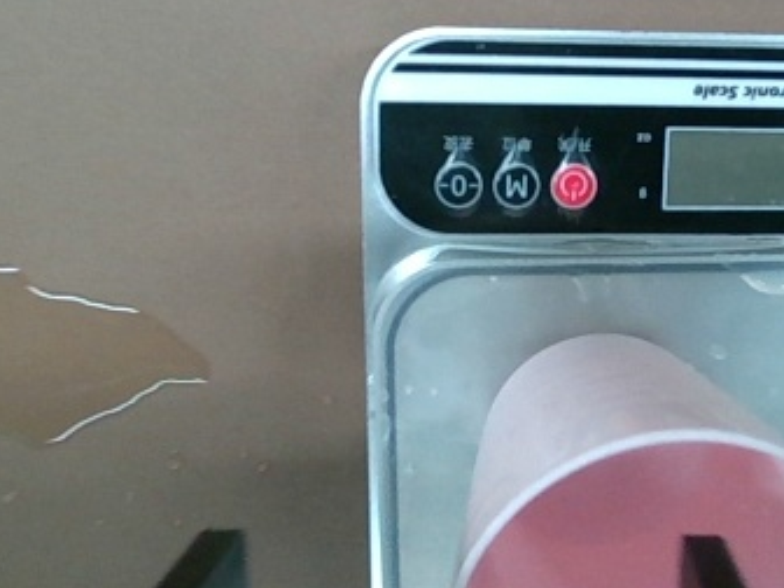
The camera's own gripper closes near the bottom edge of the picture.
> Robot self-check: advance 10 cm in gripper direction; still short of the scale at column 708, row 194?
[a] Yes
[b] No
[b]
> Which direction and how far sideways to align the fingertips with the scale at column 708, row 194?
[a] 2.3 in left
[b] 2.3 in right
[b]
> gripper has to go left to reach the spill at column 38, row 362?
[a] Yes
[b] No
[a]
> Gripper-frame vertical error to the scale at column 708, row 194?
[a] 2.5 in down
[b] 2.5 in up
[b]
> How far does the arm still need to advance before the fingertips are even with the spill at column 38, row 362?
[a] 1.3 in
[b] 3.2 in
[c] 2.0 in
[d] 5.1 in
[b]
